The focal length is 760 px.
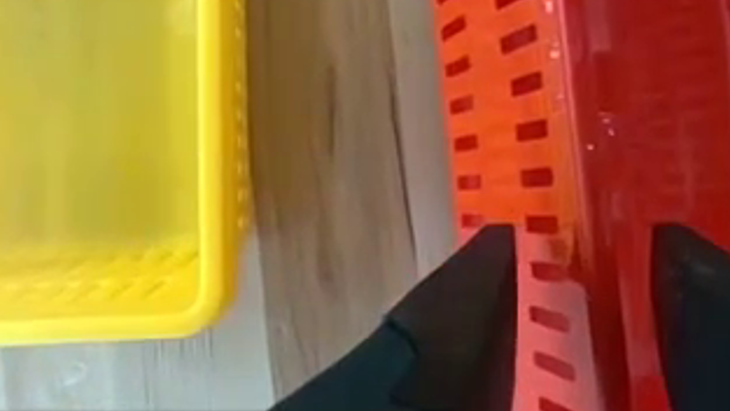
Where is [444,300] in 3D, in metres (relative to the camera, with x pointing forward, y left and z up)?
(0.081, -0.009, -0.010)

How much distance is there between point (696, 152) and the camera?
186 mm

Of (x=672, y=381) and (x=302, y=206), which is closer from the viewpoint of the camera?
(x=672, y=381)

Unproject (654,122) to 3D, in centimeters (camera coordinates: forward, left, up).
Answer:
(18.5, -7.4, 2.1)

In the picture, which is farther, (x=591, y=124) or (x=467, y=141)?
(x=467, y=141)

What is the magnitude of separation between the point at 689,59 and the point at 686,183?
3.3cm

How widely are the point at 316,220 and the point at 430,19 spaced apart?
67 millimetres

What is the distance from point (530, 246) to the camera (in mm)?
122

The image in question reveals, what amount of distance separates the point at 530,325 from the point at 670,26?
105 millimetres

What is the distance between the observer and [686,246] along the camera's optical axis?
0.091 m

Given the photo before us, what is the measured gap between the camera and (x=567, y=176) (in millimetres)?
107

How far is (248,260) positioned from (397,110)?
0.198ft

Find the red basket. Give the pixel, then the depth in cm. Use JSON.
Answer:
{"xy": [728, 54], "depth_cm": 18.6}

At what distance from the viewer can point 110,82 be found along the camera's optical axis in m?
0.233

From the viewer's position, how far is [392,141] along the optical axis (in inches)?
8.80

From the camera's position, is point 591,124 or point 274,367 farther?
point 274,367

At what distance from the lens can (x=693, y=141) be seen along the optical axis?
18.6 cm

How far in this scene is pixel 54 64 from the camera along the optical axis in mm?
235
